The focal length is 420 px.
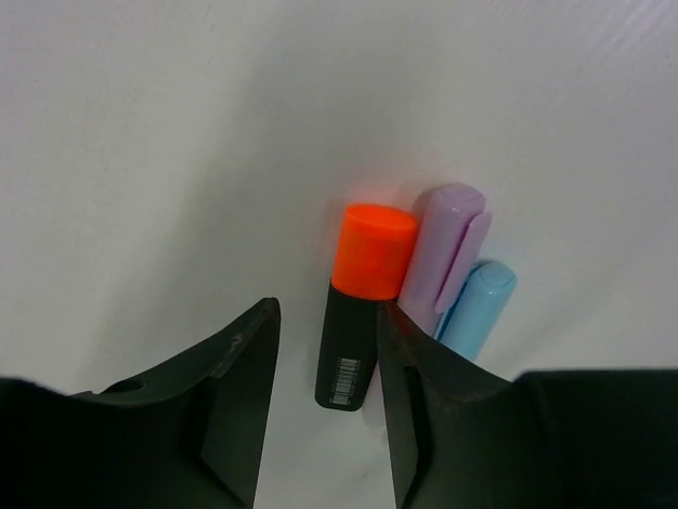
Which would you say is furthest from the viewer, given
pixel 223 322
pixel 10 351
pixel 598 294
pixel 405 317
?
pixel 10 351

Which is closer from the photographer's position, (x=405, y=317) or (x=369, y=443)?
(x=405, y=317)

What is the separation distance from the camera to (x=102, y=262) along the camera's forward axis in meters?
0.18

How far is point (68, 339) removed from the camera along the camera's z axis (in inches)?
8.05

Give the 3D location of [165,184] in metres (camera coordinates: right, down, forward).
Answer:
(-0.065, -0.026, 0.158)

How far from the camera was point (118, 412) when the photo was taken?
4.5cm

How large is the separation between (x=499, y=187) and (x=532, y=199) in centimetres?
1.3

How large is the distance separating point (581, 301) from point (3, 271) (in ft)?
0.81

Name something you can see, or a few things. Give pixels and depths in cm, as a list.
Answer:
- table (156,126): 14.7 cm
- orange highlighter (356,310): 15.9 cm

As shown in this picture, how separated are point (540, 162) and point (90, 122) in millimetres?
156

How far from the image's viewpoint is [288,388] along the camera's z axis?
21.1 cm

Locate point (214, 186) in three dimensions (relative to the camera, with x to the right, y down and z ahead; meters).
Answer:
(-0.046, -0.025, 0.157)

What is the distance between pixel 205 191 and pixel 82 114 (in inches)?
1.88

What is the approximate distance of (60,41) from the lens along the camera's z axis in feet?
0.44

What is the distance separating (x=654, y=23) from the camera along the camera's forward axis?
0.12 meters

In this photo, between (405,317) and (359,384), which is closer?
(405,317)

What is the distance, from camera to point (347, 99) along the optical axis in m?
0.14

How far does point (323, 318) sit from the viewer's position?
18.6 cm
